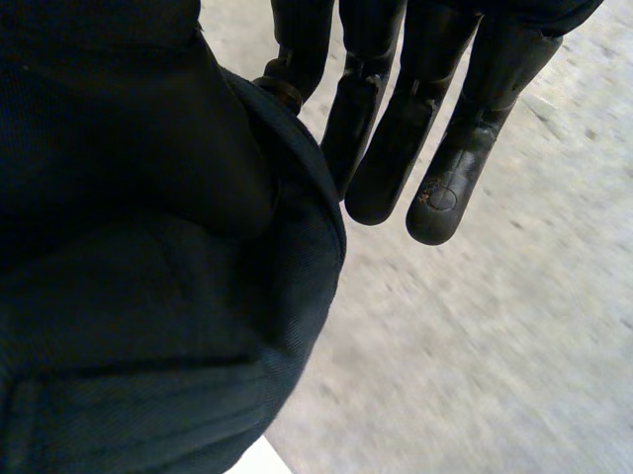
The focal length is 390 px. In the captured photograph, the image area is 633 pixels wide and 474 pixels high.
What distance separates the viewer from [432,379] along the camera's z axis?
1.679 feet

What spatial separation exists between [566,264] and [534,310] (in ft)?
0.24

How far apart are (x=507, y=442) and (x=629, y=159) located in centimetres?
39.9

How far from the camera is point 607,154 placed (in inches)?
19.77

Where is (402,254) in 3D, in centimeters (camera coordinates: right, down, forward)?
(12.0, 2.8, 52.5)

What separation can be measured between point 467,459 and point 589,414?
6.45 inches

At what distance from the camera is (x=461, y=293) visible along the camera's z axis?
1.686 ft

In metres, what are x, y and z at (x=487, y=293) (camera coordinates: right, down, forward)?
(0.229, 0.079, 0.510)

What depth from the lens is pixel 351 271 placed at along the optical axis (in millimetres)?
532

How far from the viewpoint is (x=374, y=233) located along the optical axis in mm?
532

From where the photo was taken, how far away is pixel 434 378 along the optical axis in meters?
0.51

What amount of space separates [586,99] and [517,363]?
36.0 cm

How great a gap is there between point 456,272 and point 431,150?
0.17 metres

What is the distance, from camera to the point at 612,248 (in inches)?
19.51

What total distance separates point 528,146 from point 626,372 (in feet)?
1.02

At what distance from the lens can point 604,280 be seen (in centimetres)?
49.4

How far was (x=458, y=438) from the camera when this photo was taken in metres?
0.50

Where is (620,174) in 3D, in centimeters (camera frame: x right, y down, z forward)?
(39.8, -7.7, 49.9)
